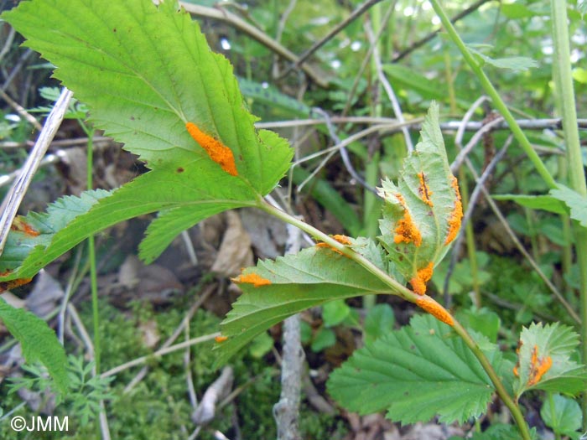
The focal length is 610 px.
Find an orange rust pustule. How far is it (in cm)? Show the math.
Position in the image: (454, 214)
Edges: (449, 242), (455, 178)
Apparent size = √((455 − 449)² + (242 − 178)²) = 64 px
Actual size ≈ 1.4 cm
Distance from the camera = focal length × actual size / apparent size = 610 × 1.4 / 64 = 13.3 cm
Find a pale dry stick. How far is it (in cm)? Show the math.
Position in the image: (470, 214)
Edges: (444, 306), (510, 135)
Apparent size = √((510 − 444)² + (306 − 135)²) = 183 px
Actual size ≈ 6.4 cm
Distance from the camera = focal length × actual size / apparent size = 610 × 6.4 / 183 = 21.3 cm
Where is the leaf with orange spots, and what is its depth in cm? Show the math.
Position in the image: (421, 209)
Edges: (414, 291), (434, 103)
Apparent size = √((434 − 414)² + (291 − 103)²) = 189 px
Actual size ≈ 4.2 cm
Distance from the camera = focal length × actual size / apparent size = 610 × 4.2 / 189 = 13.6 cm
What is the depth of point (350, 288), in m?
0.136
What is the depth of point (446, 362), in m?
0.166
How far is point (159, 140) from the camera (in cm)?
12.7
